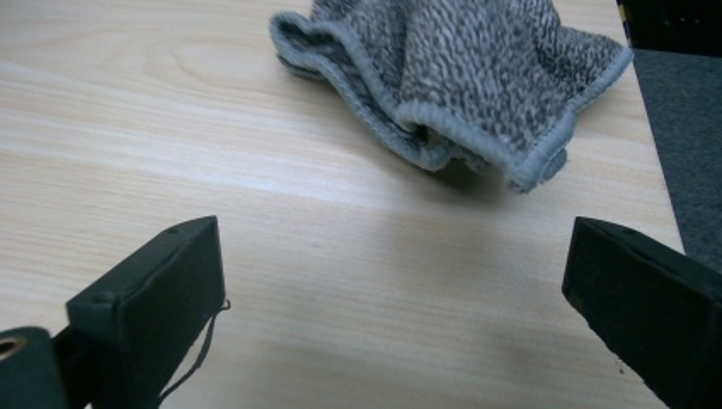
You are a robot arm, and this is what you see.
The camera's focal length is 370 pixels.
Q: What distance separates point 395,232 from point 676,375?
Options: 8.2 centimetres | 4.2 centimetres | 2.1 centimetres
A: 8.2 centimetres
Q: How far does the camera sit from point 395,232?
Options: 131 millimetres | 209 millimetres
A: 131 millimetres
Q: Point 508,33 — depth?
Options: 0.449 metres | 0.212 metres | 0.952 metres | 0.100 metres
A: 0.100 metres
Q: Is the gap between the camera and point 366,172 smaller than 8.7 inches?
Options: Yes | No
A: Yes
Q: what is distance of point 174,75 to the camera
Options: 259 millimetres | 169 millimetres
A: 169 millimetres
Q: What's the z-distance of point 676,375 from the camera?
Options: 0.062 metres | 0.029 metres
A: 0.062 metres
